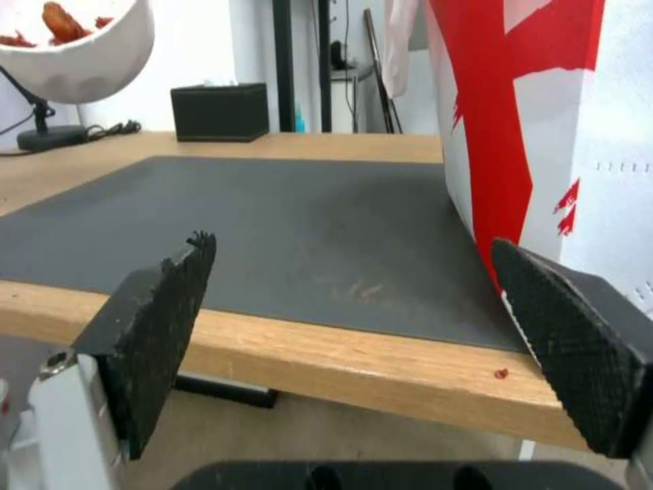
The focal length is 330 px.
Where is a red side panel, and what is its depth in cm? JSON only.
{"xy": [503, 109], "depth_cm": 20.7}
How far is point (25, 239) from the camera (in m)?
0.403
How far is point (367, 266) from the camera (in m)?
0.328
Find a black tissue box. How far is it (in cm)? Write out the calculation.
Location: (220, 111)
Endpoints: (174, 115), (267, 111)
Size in the image = √((267 − 174)² + (115 − 111)²) = 93 px
Real size ≈ 22.8 cm
Distance from the camera = focal length × real size ÷ size in the image = 330 × 22.8 ÷ 93 = 80.9 cm
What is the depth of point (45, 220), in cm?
44.5
